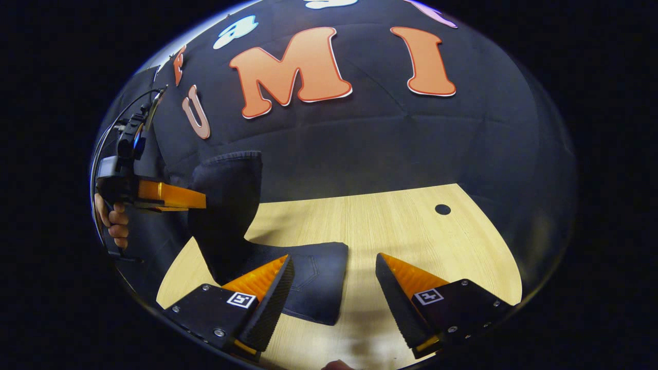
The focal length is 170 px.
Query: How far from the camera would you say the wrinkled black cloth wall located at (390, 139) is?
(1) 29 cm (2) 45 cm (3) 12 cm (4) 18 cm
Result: (2) 45 cm
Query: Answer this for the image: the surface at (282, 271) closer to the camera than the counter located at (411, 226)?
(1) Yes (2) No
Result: (1) Yes
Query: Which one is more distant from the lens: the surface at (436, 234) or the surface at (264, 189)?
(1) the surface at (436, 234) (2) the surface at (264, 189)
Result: (2) the surface at (264, 189)
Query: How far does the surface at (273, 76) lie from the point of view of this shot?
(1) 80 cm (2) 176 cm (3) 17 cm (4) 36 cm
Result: (4) 36 cm
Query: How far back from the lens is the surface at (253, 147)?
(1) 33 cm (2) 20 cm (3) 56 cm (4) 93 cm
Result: (3) 56 cm
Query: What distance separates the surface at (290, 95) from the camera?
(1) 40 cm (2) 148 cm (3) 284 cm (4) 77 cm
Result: (1) 40 cm
